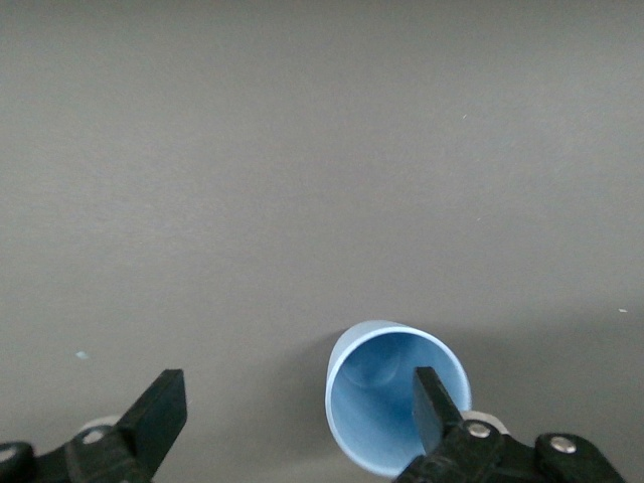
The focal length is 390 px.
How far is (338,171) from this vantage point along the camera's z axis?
32.6cm

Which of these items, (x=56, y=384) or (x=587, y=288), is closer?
(x=56, y=384)

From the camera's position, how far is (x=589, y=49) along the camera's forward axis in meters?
0.34

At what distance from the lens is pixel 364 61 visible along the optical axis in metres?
0.33

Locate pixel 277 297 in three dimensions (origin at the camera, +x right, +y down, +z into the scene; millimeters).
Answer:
(-39, 42, 318)

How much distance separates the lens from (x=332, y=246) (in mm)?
322

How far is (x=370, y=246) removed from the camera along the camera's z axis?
0.32 metres

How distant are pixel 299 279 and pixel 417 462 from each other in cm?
23.7

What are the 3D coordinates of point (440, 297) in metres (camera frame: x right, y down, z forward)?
(0.095, 0.043, 0.322)

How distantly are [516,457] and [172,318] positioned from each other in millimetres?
274

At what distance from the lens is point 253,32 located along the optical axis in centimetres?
33.0

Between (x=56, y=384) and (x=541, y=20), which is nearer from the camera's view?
(x=56, y=384)

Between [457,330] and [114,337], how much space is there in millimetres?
279

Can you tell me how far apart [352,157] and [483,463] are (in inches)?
10.48

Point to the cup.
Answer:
[374, 404]

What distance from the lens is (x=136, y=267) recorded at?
1.033 ft

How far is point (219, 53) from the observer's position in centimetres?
32.8
